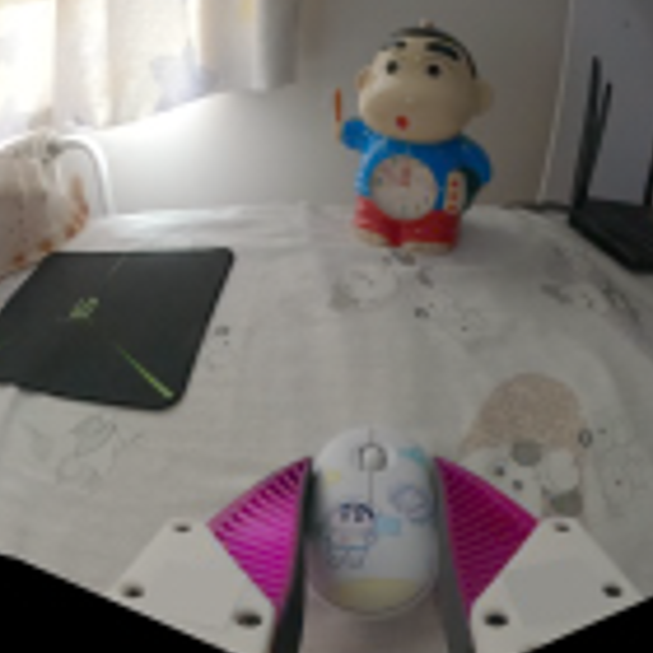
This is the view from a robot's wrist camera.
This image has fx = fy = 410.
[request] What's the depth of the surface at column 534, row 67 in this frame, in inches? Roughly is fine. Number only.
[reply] 21
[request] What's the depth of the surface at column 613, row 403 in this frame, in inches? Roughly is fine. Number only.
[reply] 9
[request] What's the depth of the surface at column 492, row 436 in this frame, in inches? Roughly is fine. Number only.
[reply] 9
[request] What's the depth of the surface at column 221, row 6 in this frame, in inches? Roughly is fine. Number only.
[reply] 19
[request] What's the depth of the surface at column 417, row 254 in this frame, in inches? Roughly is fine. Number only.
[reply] 15
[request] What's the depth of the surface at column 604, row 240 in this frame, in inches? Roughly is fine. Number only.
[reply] 16
